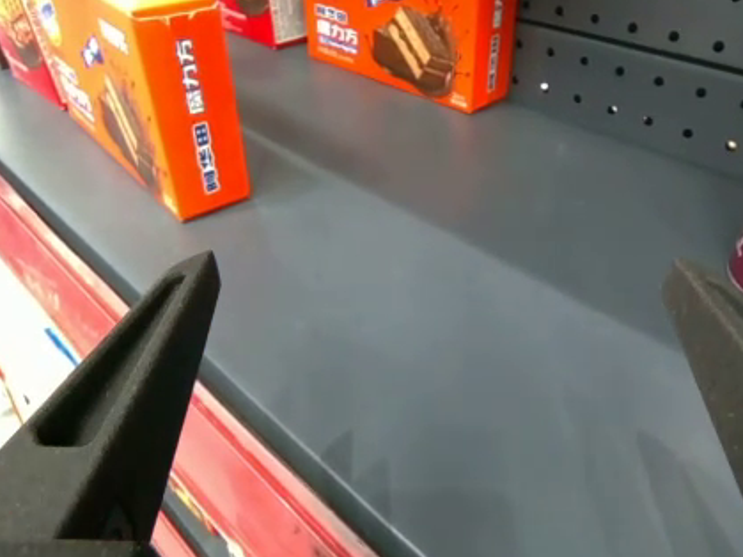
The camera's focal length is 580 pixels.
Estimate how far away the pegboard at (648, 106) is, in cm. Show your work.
Physical size ≈ 5.6 cm
Endpoints: (640, 144), (660, 58)
Size in the image = √((660 − 640)² + (144 − 58)²) = 88 px
Depth = focal length × physical size ÷ size in the image = 580 × 5.6 ÷ 88 = 36.9 cm
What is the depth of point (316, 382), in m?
0.221
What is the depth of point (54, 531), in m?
0.064
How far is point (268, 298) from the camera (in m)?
0.258
